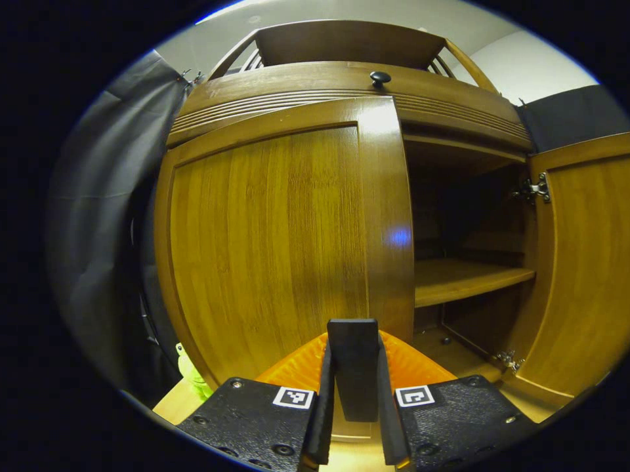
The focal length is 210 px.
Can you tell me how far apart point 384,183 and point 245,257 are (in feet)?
0.397

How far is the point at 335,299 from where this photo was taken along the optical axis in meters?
0.146

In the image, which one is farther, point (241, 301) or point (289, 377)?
point (241, 301)

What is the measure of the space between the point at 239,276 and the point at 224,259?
21 mm

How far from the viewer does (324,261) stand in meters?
0.149

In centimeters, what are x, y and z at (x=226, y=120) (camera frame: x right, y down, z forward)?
(-9.2, -12.5, 16.2)

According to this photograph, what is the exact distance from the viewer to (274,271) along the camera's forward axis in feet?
0.507

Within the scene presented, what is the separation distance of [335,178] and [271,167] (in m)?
0.053

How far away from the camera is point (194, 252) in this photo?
16.5 cm

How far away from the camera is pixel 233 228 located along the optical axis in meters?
0.161

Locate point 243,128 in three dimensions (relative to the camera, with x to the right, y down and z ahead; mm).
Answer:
(-68, -107, 157)

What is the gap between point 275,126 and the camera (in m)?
0.151

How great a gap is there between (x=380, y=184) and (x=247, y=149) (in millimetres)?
115

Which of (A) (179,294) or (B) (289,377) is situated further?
(A) (179,294)

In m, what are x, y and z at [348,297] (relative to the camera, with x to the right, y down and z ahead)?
(0.023, 0.051, 0.144)

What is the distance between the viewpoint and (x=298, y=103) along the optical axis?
6.21 inches

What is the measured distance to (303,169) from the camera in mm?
153

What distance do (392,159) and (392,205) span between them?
0.123 feet

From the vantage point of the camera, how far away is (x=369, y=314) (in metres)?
0.138

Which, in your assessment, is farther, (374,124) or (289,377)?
(374,124)

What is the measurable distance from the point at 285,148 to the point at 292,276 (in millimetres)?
113
